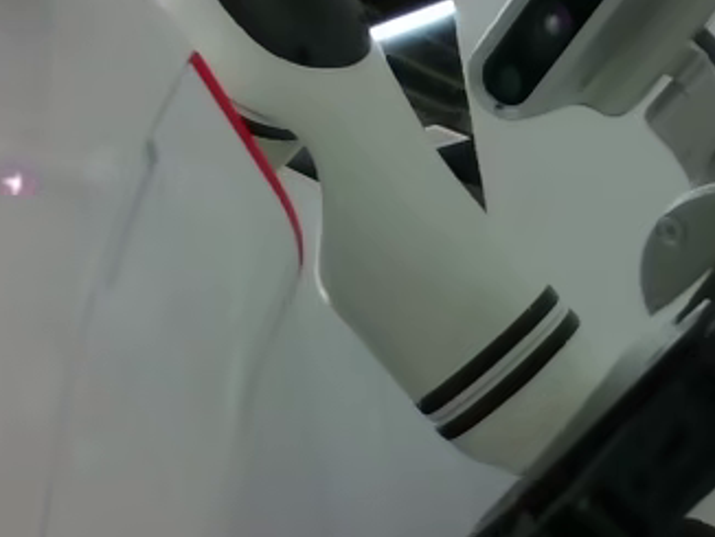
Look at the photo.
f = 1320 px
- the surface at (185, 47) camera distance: 37.2 cm
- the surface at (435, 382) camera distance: 48.4 cm
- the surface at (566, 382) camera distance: 48.1 cm
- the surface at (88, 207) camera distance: 32.3 cm
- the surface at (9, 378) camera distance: 28.9 cm
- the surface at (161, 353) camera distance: 33.5 cm
